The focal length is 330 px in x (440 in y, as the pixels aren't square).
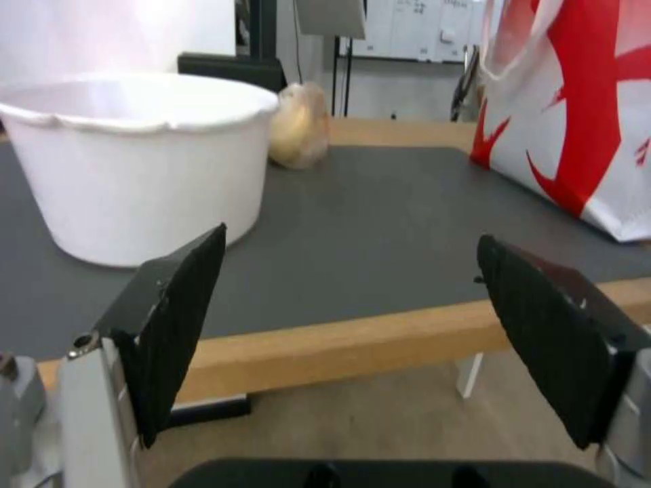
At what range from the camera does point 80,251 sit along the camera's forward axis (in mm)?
257

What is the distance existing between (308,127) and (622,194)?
375 mm

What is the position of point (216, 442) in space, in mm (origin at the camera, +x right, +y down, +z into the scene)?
(-340, 467, 1026)

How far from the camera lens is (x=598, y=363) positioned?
7.5 cm

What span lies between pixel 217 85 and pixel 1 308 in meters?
0.263

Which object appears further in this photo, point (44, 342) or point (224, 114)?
point (224, 114)

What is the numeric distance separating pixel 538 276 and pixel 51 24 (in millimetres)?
892

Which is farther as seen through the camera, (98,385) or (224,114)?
(224,114)

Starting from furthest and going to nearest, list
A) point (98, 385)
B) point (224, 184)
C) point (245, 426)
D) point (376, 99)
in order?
1. point (376, 99)
2. point (245, 426)
3. point (224, 184)
4. point (98, 385)

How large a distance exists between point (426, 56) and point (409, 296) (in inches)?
124.77

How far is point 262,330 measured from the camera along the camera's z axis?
228 millimetres

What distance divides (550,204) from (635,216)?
100 millimetres

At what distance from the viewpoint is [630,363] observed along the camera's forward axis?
0.233ft

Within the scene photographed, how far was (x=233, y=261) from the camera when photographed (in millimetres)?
284

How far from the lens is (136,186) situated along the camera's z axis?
227 mm

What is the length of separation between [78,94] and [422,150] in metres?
0.532

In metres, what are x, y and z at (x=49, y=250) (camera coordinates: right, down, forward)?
(-0.230, 0.004, 0.272)

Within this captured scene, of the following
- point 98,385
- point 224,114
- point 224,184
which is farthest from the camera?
point 224,114

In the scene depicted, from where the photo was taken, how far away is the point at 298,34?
276.5 centimetres

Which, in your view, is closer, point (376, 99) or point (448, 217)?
point (448, 217)

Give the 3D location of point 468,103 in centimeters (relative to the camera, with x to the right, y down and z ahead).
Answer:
(100.9, -74.8, 231.7)

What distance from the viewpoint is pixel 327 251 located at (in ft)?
1.024

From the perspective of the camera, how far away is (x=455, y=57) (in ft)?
10.196
